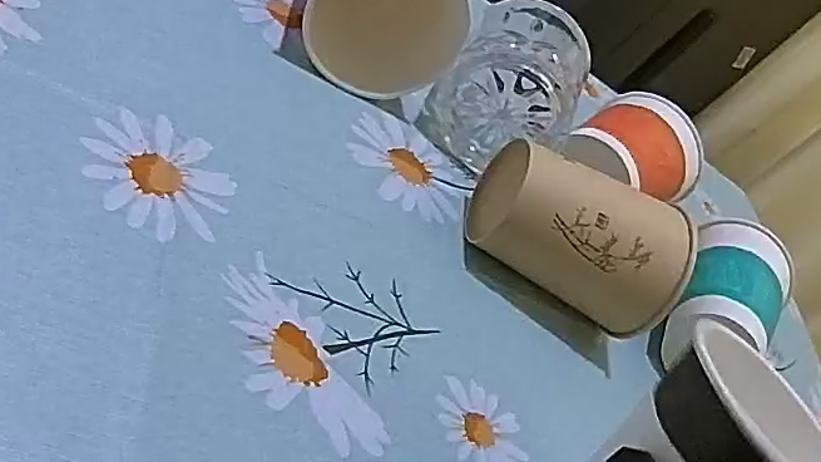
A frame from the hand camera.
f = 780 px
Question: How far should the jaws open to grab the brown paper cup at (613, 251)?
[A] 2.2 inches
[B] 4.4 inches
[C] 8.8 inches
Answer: A

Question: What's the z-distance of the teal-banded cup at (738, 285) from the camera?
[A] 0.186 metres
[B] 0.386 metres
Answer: B

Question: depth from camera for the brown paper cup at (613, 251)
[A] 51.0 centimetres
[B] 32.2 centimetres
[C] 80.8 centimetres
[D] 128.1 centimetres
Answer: B

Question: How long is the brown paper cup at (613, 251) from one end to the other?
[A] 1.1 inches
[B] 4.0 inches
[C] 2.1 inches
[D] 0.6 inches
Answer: B

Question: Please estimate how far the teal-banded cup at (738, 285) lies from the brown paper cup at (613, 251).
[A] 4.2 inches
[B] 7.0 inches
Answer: A

